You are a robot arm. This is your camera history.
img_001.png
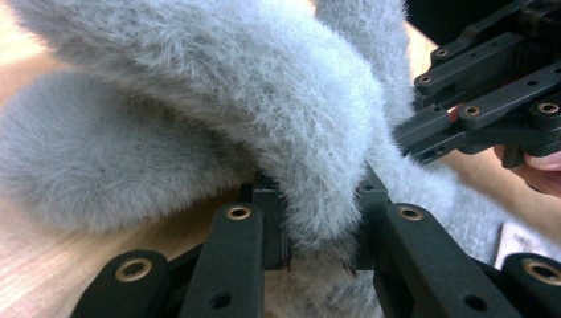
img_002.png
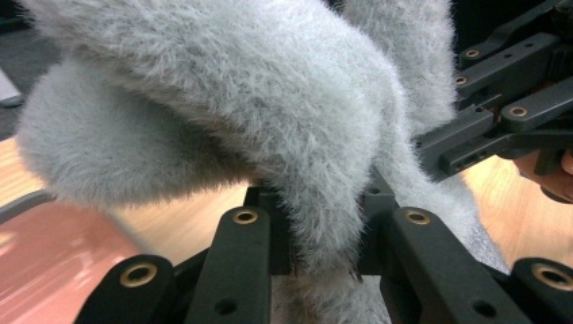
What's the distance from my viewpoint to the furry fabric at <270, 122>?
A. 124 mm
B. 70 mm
B.
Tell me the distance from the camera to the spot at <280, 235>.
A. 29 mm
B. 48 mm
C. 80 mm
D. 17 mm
C.
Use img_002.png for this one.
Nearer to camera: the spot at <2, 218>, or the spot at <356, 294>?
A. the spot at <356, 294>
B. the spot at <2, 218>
A.
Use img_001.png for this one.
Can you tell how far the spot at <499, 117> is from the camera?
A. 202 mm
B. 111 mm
B.
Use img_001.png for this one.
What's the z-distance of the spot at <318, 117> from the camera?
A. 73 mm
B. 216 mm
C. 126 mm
A.
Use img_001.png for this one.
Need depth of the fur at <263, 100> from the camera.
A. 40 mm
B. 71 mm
B.
